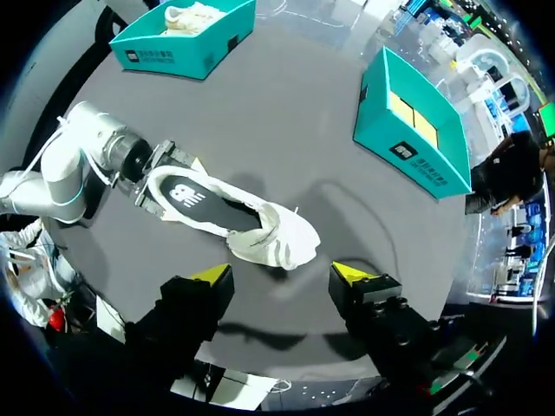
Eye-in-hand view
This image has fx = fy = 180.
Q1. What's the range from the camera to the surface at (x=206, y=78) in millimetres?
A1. It's about 360 mm away.

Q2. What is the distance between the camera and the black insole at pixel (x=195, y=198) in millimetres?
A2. It's 282 mm away.

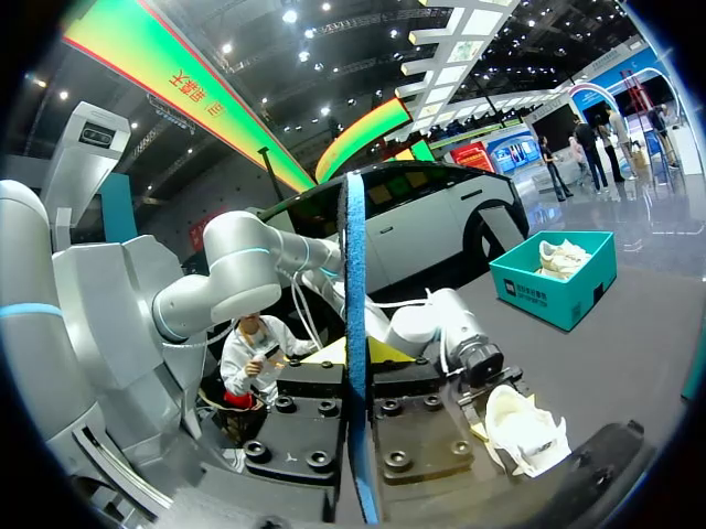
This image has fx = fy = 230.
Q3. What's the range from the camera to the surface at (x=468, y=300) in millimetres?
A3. It's about 851 mm away.

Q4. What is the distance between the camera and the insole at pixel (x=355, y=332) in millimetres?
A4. It's 83 mm away.

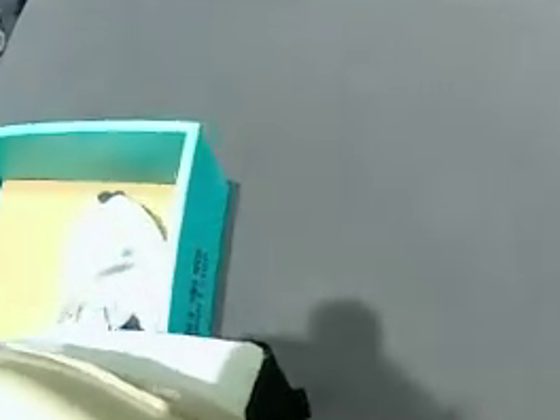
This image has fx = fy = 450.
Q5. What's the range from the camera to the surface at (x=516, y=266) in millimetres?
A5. It's about 412 mm away.

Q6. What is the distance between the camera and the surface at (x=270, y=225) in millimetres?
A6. It's 434 mm away.

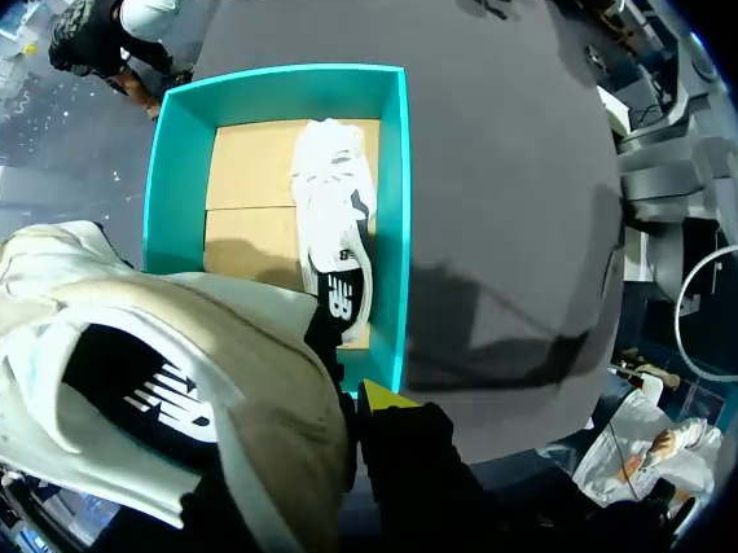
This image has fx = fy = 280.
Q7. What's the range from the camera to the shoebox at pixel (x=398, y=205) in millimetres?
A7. It's about 281 mm away.

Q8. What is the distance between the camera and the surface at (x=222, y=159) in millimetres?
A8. It's 361 mm away.

